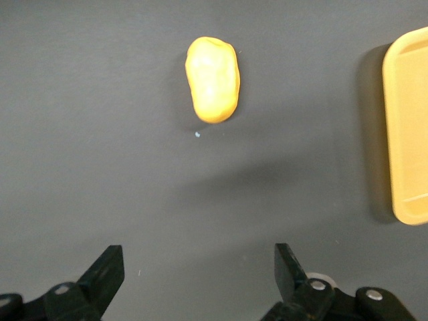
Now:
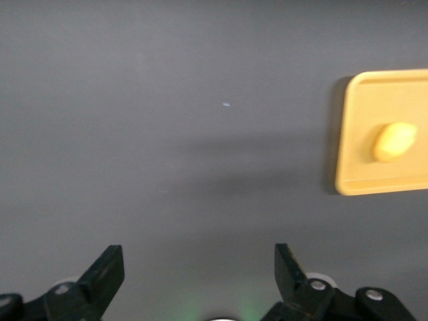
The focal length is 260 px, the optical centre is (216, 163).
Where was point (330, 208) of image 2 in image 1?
[386, 242]
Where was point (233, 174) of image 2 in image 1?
[234, 226]
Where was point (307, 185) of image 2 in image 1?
[345, 217]
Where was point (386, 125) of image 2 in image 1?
out of view
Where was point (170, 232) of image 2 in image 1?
out of view
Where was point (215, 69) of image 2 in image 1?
[170, 83]
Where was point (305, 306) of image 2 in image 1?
on the gripper
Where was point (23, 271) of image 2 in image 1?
out of view
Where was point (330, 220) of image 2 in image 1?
[389, 257]
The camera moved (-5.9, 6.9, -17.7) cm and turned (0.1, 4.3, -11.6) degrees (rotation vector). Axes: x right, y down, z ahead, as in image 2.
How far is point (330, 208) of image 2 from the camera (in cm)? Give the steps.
Same point in image 1: (386, 242)
Lens distortion: small
Corrected for the turn = (386, 242) rotated by (-0.1, -4.3, 11.6) degrees = (341, 269)
Disparity in y = 269 − 208 = 61 px
Pixels from centre = 269 − 163 = 106 px
Depth = (focal length × move down − pixels from centre × move ahead) ÷ disparity = (260 × 6.9 − 106 × (-17.7)) ÷ 61 = (1794 − (-1876.2)) ÷ 61 = 3670.2 ÷ 61 = 60.2 cm
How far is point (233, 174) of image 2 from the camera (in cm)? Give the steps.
Same point in image 1: (234, 226)
Lens distortion: small
Corrected for the turn = (234, 226) rotated by (-0.1, -4.3, 11.6) degrees = (202, 227)
Disparity in y = 227 − 174 = 53 px
Pixels from centre = 227 − 163 = 64 px
Depth = (focal length × move down − pixels from centre × move ahead) ÷ disparity = (260 × 6.9 − 64 × (-17.7)) ÷ 53 = (1794 − (-1132.8)) ÷ 53 = 2926.8 ÷ 53 = 55.2 cm
